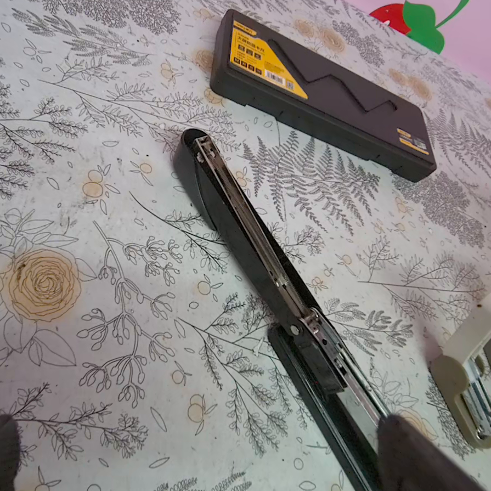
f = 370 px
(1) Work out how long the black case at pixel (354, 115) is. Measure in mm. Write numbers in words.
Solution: two hundred forty-nine millimetres
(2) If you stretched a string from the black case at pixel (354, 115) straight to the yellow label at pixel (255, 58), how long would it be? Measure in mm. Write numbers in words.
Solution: one hundred thirteen millimetres
